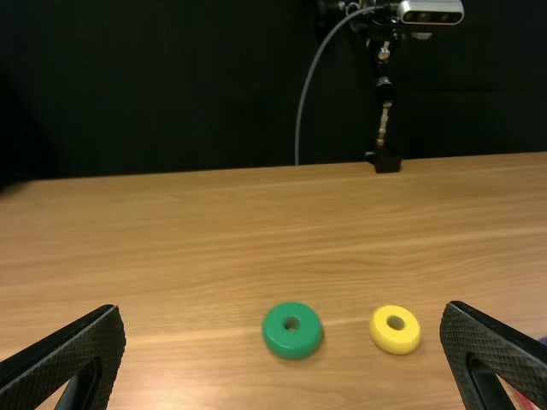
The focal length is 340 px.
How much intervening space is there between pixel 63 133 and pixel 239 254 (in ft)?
1.544

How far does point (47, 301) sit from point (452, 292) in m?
0.456

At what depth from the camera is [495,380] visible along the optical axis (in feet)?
0.210

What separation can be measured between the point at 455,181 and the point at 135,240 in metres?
0.528

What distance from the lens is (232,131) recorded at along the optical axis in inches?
26.53

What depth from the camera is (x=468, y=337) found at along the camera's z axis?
0.070 m

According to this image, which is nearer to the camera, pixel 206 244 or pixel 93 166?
pixel 206 244

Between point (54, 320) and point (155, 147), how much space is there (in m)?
0.405

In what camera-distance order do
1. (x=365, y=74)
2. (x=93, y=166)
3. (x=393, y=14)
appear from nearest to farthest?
(x=393, y=14) < (x=365, y=74) < (x=93, y=166)

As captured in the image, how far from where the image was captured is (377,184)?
57.2cm

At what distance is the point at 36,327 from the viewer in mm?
342

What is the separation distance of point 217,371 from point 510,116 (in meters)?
0.781

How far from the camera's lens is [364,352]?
12.47 inches

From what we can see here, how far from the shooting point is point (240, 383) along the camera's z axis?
0.294m

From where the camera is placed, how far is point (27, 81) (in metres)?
0.591

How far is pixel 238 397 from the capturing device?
0.930ft

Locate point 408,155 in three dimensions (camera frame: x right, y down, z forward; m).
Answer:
(0.298, -0.109, 0.755)

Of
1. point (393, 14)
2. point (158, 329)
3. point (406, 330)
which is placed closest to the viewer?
point (406, 330)

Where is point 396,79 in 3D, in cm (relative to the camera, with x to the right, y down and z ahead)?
(23.9, -24.8, 66.4)

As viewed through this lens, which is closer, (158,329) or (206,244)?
(158,329)

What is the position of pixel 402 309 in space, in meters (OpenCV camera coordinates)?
(0.126, 0.107, 0.333)

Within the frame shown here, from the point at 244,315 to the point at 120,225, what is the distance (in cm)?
25.0

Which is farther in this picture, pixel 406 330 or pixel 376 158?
pixel 376 158
